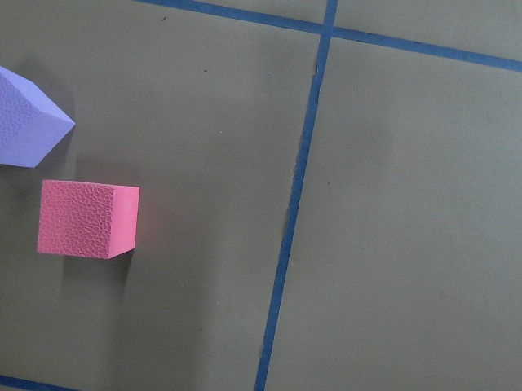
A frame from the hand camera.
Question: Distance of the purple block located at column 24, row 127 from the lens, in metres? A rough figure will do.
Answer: 0.31

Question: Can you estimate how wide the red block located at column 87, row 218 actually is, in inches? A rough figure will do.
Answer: 3

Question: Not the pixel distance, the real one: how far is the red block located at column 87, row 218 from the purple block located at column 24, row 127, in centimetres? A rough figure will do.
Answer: 9

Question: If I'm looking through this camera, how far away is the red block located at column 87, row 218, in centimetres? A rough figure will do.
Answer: 31

